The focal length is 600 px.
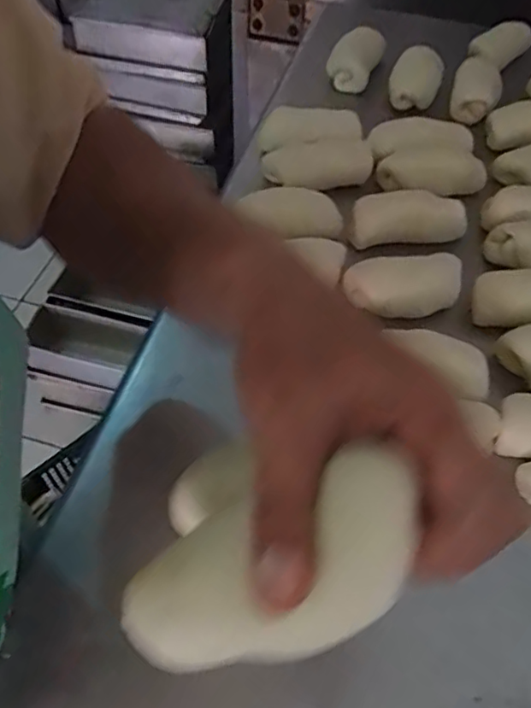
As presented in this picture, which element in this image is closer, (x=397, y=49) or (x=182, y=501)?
(x=182, y=501)

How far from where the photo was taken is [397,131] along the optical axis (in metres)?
0.709

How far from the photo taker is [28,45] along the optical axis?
290 mm

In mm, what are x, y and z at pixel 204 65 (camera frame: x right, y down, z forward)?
(-174, -829, 1773)

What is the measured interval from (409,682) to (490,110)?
2.073ft

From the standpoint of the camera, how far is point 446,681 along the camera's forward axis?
1.172ft

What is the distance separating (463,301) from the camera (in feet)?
1.768

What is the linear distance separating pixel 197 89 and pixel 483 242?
57.39 inches

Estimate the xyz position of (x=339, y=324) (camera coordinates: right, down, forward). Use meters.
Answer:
(0.028, -0.011, 0.224)

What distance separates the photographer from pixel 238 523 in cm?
19.9

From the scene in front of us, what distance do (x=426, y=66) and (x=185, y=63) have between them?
48.95 inches

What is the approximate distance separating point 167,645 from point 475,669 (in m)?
0.241

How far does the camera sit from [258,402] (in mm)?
209

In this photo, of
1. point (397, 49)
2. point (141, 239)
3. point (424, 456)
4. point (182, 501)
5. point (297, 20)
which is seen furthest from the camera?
point (297, 20)

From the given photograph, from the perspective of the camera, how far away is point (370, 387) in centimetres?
20.5

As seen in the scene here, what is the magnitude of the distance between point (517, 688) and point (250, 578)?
270mm

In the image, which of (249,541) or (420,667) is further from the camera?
(420,667)

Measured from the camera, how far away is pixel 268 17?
1.306 m

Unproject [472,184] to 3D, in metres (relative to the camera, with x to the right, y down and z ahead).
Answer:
(0.226, -0.184, 0.662)

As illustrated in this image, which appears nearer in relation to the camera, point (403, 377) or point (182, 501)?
point (403, 377)

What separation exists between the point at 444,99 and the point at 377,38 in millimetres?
149

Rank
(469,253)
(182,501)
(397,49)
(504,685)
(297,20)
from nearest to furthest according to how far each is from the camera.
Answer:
1. (182,501)
2. (504,685)
3. (469,253)
4. (397,49)
5. (297,20)

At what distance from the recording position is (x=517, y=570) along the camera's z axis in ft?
1.322
